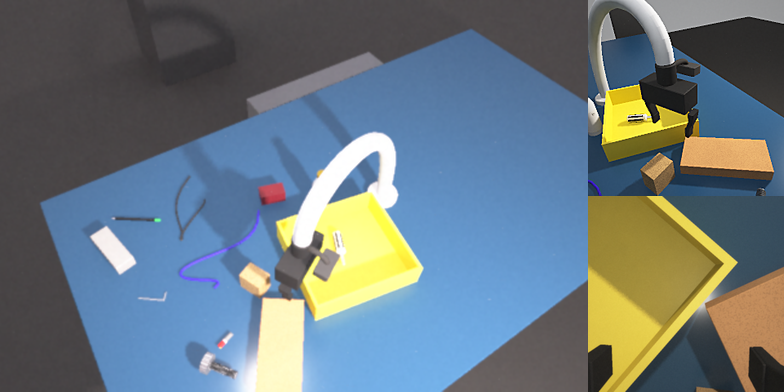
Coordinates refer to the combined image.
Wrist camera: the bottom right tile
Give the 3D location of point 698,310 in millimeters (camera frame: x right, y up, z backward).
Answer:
(15, -19, -222)

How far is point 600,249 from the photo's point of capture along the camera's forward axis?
21.5cm

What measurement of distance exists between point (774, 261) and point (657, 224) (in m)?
0.13

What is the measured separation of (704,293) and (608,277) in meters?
0.12

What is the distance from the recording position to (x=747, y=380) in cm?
19.6

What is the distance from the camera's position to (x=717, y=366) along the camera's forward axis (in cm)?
23.0

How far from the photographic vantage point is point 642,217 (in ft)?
0.68

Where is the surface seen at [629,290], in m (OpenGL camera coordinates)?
(-0.064, 0.004, -0.220)

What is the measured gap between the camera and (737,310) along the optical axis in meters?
0.19

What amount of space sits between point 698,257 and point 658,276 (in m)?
0.05

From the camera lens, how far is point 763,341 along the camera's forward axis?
189 mm

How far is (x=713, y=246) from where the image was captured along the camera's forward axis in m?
0.14

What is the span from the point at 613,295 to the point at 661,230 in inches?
3.55

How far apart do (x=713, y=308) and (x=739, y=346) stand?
0.156ft

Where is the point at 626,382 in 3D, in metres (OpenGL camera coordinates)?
(-0.050, -0.074, -0.163)

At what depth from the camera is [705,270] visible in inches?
8.36

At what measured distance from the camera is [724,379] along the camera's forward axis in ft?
0.76
